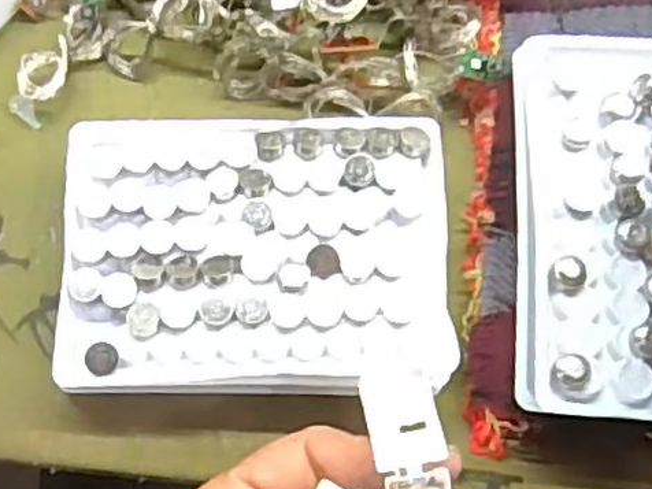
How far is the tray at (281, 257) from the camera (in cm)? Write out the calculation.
Opposite edges: (62, 257), (448, 257)
True span ≈ 13.3 cm
Apparent span = 448 − 62 = 386 px
Focal length ≈ 860 px
Depth = focal length × true span / apparent span = 860 × 13.3 / 386 = 29.6 cm
